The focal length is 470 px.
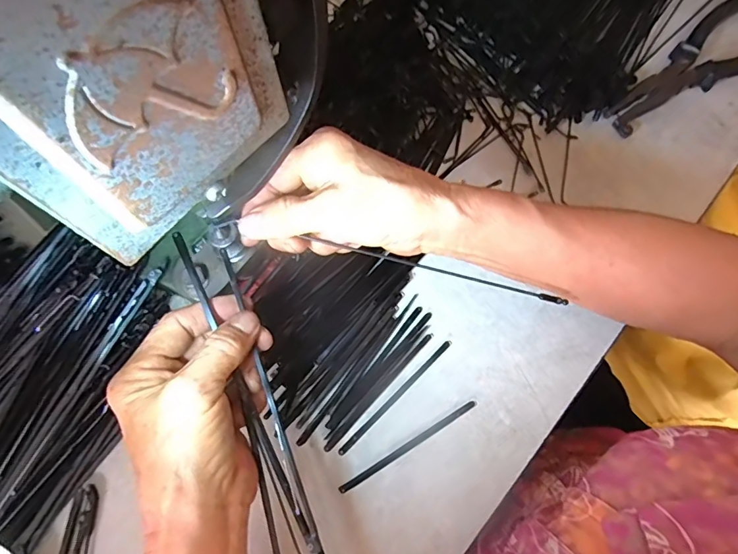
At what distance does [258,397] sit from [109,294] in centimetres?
12.6

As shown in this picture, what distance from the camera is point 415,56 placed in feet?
1.255

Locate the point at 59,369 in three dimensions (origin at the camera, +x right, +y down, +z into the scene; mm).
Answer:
(-186, 55, 283)

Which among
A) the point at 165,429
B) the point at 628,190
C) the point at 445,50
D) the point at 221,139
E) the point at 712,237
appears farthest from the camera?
the point at 445,50

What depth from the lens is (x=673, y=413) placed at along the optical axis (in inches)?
32.48

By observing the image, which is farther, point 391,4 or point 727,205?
point 727,205

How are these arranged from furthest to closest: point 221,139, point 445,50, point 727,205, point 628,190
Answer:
point 727,205 > point 445,50 > point 628,190 > point 221,139

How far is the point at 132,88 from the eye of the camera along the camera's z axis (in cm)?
12.5

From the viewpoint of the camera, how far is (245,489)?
219 mm

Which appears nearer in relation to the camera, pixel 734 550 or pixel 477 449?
pixel 734 550

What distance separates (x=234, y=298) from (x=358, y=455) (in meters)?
0.128

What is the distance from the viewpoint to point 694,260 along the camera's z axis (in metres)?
0.253

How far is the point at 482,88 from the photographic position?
37.5 centimetres

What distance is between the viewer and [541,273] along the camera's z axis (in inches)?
10.54

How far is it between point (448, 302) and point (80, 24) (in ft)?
0.858

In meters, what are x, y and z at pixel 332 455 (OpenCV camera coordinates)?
(-0.023, 0.112, 0.296)

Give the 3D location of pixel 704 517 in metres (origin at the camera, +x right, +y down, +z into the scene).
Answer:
(0.136, 0.097, 0.190)

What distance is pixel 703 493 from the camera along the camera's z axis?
7.90 inches

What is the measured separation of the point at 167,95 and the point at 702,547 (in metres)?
0.249

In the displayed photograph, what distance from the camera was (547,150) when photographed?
362 mm

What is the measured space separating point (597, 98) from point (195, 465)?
1.225 feet

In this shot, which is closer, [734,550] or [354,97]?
[734,550]

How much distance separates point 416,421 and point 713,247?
19.7 cm
